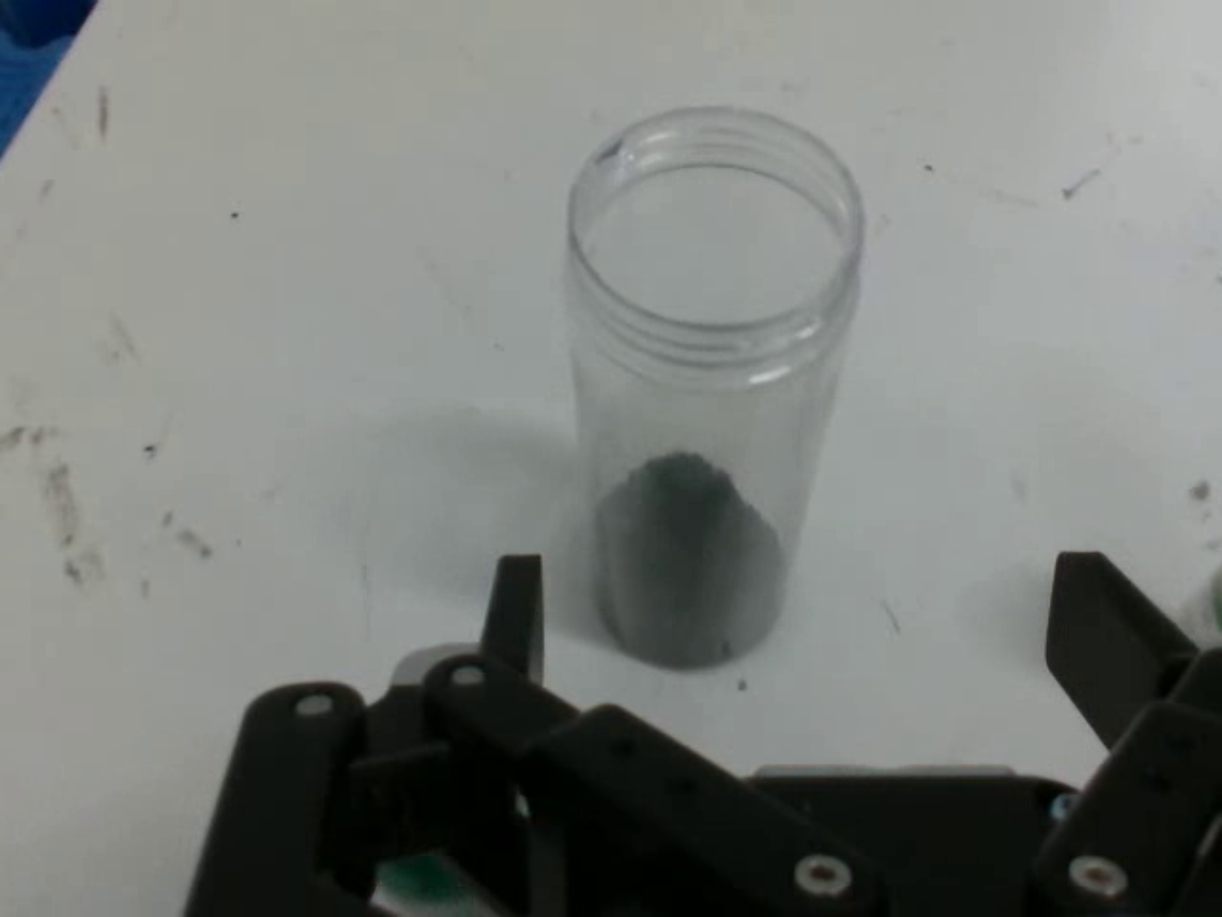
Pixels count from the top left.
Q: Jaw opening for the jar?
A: ~5.8 cm
